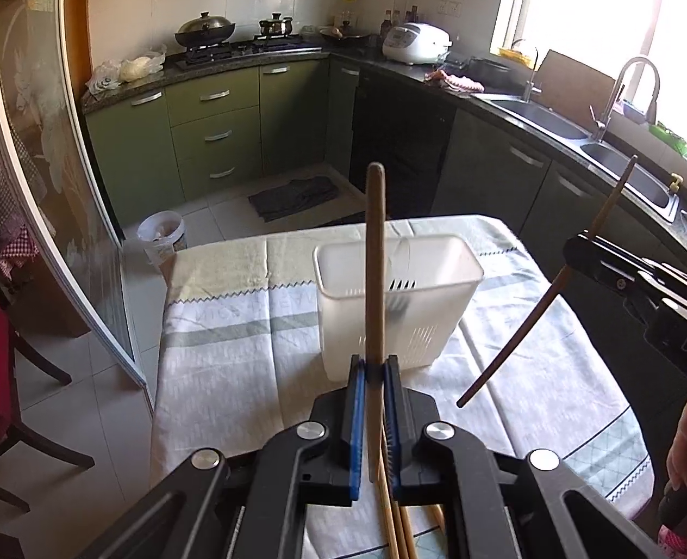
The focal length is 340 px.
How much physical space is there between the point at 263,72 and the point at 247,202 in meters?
0.725

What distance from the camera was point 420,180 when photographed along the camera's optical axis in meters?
1.330

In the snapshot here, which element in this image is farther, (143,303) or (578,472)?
(143,303)

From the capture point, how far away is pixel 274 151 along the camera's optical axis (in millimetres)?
1753

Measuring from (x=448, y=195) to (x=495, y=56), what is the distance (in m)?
0.842

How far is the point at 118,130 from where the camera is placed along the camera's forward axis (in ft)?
3.816

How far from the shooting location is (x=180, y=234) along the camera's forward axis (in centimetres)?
135.3

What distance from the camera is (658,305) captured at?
94mm

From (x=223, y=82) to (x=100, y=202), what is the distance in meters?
0.802

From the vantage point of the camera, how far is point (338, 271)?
297 millimetres

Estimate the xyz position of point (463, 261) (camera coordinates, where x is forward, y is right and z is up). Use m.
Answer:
(0.304, 0.114, 0.017)

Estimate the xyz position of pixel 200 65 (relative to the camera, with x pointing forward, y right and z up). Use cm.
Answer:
(125.7, -70.8, 101.4)

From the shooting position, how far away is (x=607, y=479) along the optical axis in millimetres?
262

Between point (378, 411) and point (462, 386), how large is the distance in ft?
0.942

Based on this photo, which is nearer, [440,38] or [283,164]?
[440,38]

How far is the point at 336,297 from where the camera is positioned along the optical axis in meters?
0.248

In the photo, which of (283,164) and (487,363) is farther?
(283,164)

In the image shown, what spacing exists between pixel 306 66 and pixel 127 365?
156.4cm

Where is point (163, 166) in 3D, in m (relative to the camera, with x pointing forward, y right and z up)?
(1.434, -0.910, 0.561)

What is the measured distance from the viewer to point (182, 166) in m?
1.500

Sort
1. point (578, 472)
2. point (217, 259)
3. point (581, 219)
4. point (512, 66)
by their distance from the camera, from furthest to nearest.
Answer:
point (512, 66)
point (581, 219)
point (217, 259)
point (578, 472)

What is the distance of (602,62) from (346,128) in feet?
4.384

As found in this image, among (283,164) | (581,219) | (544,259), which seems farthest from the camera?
(283,164)
